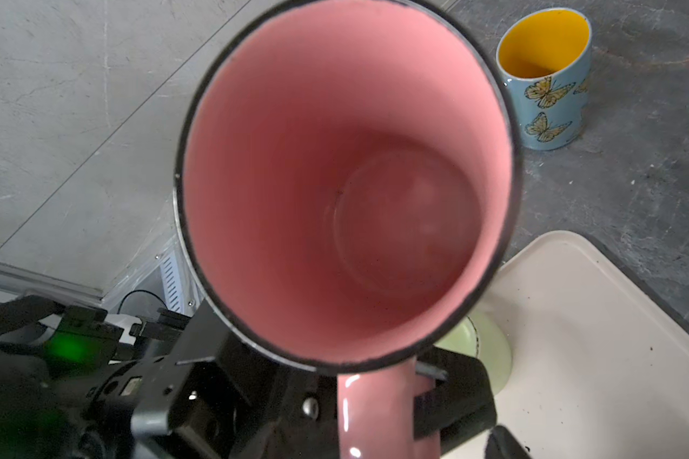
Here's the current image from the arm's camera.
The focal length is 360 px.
Q1. If one arm comes in from the left edge of the photo and another from the right, which arm is nearer to the blue mug, right or left?
A1. right

Q2. Is it true that the blue mug is anywhere but the left half of the image?
A2. yes

Q3. Is the beige tray located at [620, 402] most distant from the right or left edge of the photo?
A3. left

